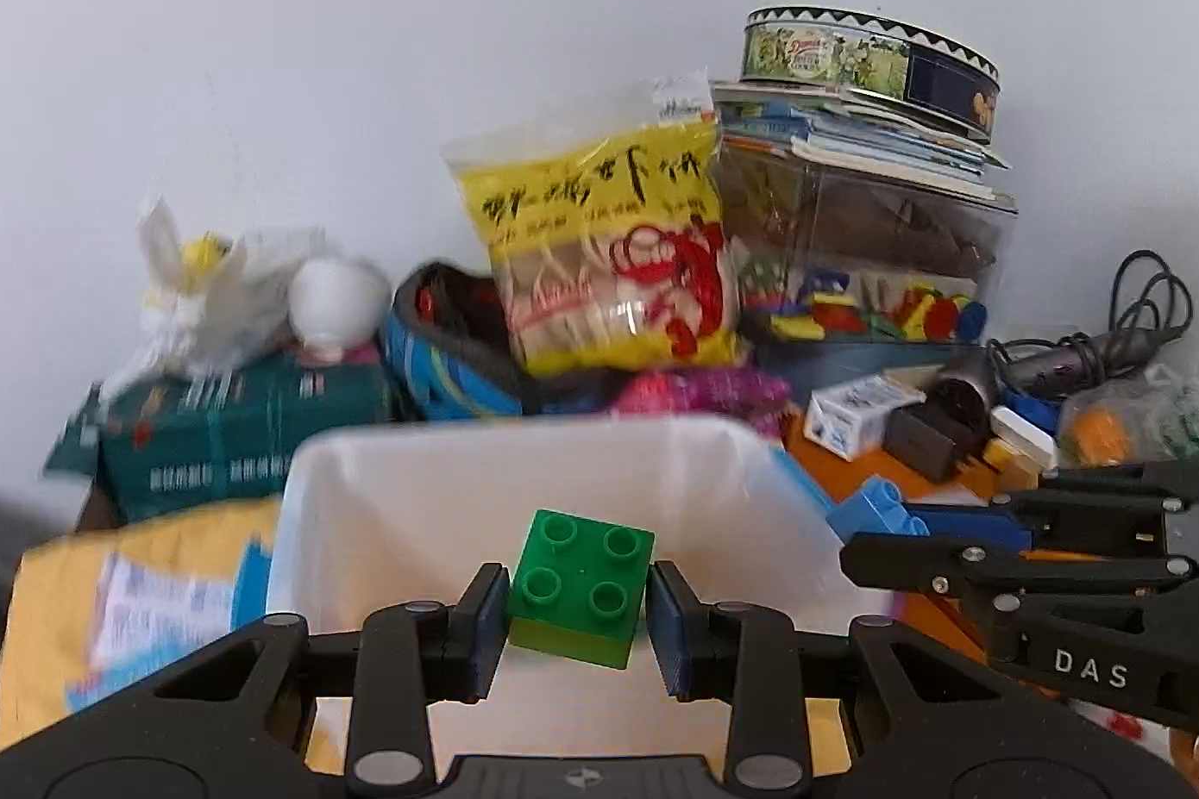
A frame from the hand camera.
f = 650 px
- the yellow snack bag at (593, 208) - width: 22.6 centimetres.
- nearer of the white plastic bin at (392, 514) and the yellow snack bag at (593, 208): The white plastic bin.
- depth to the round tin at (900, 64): 41.1 centimetres.
